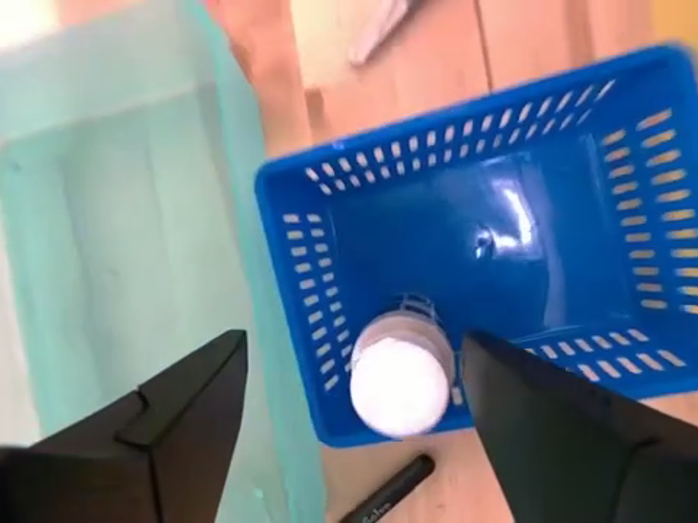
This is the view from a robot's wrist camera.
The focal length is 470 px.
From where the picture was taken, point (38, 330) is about 26.1 cm away.
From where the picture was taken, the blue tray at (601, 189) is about 21.4 cm away.
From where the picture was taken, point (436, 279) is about 22.6 cm away.
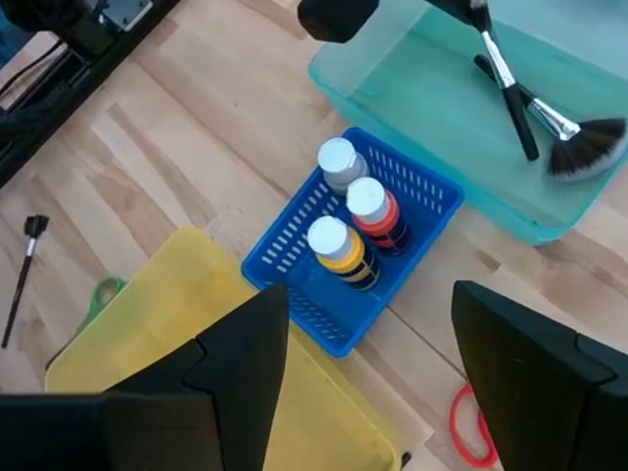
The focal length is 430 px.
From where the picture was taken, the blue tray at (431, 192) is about 33.5 cm away.
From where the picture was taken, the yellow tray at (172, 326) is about 41.9 cm away.
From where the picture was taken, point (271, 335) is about 8.6 cm away.
